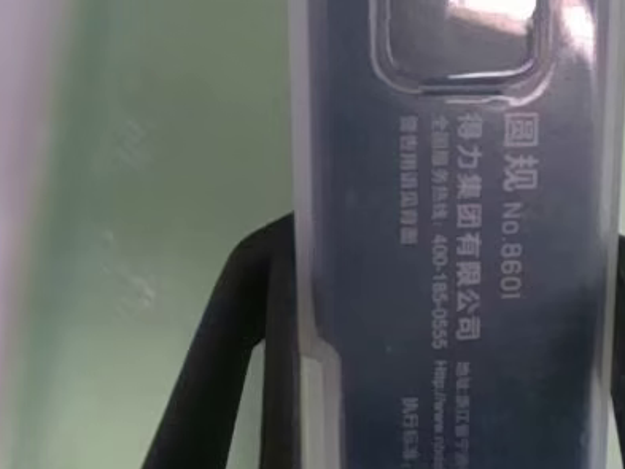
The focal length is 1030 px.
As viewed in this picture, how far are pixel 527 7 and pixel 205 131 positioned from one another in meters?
0.06

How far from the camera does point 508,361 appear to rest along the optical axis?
0.459 ft

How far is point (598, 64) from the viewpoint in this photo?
0.13 meters

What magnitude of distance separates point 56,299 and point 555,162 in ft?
0.28

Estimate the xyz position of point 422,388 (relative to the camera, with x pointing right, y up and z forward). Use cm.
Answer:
(1.5, -2.1, 14.1)

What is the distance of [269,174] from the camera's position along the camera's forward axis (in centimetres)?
16.7

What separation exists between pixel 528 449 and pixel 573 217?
33 mm

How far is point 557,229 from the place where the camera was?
137 mm

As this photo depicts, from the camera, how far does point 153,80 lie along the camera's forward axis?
16.5 centimetres

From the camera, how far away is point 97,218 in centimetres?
17.0

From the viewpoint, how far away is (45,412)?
6.97 inches

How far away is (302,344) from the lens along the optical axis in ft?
0.46

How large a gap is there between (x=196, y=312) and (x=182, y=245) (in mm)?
12

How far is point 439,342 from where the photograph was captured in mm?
140

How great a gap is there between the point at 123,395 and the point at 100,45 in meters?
0.06

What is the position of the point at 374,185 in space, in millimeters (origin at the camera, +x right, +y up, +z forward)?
(8, 6, 136)

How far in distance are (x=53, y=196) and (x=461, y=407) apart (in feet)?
0.25

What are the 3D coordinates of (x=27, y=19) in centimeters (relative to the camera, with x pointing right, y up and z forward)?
(-4.5, 3.4, 16.7)
